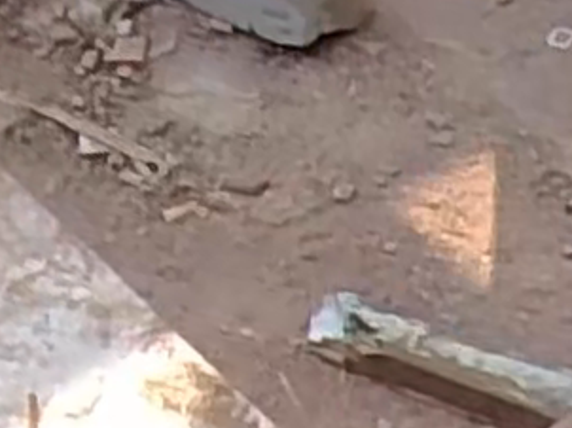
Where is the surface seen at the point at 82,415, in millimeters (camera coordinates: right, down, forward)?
(-128, 126, 867)

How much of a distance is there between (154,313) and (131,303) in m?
0.018

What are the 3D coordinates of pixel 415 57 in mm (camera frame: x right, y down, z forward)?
(106, -128, 1101)

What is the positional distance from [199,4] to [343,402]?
422mm

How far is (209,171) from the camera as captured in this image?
1.018m

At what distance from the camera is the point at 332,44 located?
1.117 meters

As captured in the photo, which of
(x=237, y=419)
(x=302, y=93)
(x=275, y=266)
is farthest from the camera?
(x=302, y=93)

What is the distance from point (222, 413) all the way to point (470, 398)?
15.5 cm

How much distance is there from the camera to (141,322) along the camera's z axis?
0.916 metres

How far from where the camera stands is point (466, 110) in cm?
106.2

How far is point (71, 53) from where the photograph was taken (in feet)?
3.619

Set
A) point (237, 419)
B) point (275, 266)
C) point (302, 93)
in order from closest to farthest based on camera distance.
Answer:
1. point (237, 419)
2. point (275, 266)
3. point (302, 93)

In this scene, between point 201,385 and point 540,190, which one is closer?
point 201,385

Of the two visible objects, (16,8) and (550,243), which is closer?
(550,243)

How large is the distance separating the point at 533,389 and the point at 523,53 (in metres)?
0.367

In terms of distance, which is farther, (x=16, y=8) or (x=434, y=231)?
(x=16, y=8)

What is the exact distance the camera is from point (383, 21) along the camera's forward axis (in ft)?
3.699

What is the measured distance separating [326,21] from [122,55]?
0.556ft

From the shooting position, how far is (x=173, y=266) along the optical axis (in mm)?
957

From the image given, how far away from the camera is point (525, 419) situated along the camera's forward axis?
828 mm

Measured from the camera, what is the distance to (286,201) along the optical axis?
999 mm

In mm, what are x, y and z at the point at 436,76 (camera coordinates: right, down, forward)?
(122, -111, 1084)

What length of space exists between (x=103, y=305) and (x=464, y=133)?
1.032ft
